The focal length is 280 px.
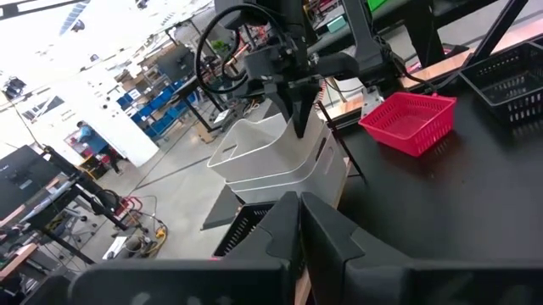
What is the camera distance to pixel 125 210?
10.988 feet

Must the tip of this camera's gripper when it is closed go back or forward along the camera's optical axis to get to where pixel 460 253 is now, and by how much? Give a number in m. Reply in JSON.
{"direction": "forward", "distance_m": 0.218}

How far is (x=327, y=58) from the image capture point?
0.359 meters

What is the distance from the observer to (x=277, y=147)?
0.390 metres

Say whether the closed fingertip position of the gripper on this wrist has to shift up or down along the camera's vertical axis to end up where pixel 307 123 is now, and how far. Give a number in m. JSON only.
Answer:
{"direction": "up", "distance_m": 0.067}

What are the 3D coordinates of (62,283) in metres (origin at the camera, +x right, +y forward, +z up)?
(-1.642, 2.109, -0.998)

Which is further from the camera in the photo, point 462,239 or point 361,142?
point 361,142

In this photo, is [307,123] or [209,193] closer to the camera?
[307,123]

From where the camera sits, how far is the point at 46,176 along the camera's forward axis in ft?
8.269

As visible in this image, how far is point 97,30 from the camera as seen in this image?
422.3 cm

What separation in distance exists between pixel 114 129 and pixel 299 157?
5.114m

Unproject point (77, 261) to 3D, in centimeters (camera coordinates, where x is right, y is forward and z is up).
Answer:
(-223.8, 309.9, -121.4)

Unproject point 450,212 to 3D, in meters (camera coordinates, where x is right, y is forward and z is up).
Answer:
(0.243, 0.375, -0.079)

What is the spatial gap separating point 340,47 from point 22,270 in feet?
9.546

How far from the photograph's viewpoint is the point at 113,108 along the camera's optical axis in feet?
15.250

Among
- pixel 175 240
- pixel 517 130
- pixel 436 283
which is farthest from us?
pixel 175 240

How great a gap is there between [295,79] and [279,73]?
2.6 cm

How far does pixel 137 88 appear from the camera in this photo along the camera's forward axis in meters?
4.836

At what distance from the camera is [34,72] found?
3862 mm

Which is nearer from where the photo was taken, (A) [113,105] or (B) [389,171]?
(B) [389,171]

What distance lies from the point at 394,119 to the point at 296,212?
587mm

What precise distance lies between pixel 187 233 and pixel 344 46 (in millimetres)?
2322

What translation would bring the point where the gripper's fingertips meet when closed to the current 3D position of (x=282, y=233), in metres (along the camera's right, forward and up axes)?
(-0.008, -0.039, -0.001)

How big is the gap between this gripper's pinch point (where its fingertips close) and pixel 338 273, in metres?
0.048

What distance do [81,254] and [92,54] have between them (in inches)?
119.73

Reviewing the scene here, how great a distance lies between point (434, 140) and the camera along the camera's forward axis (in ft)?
1.599

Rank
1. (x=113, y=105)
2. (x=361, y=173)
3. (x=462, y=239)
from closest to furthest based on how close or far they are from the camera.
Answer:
(x=462, y=239) → (x=361, y=173) → (x=113, y=105)
